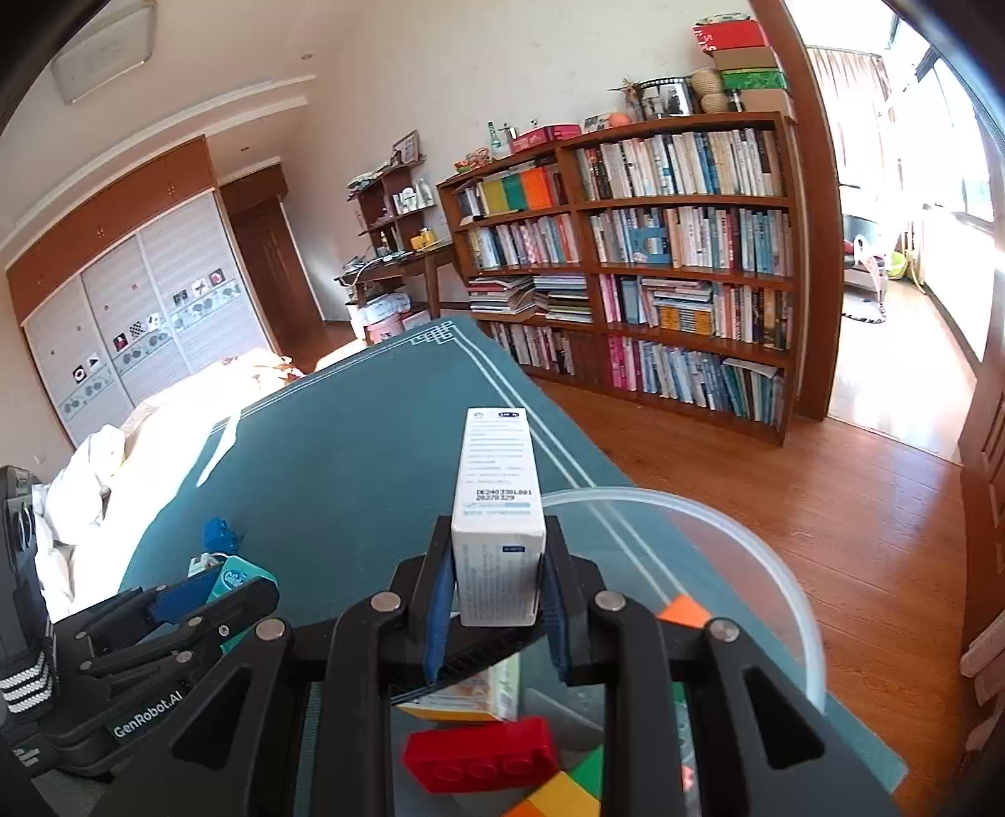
Is the tall white box located at (500, 501) small enough across to fit a 1.2 cm opening? Return a boolean.
false

In this picture, how far from the camera is the tall white box located at (500, 501)? (Unit: cm) Just the number.
11.1

Tell me which of the tub located at (779, 565) and the red brick located at (480, 755) is more distant from the lens.
tub

How distant is the red brick located at (480, 755) from the tall white box located at (500, 501)? (Unit: cm) Just the number.
11.1

